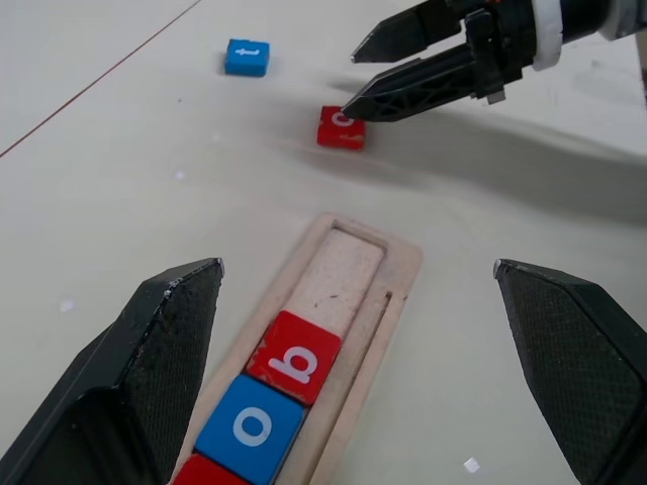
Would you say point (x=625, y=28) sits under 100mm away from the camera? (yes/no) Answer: no
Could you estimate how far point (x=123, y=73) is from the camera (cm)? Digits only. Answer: 25.6
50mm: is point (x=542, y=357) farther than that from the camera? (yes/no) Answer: yes
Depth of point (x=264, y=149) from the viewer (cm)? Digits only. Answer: 23.0
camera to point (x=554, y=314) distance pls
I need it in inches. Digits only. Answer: 3.0
